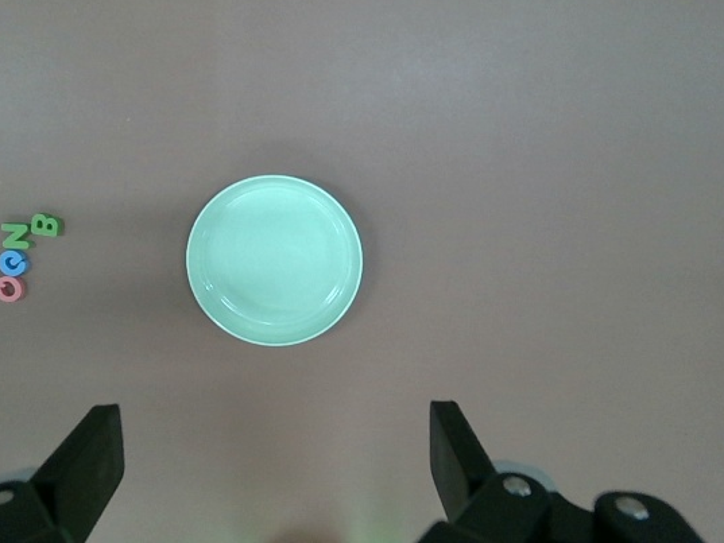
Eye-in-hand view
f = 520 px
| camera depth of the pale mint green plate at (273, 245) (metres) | 0.61 |
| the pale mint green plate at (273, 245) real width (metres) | 0.20 |
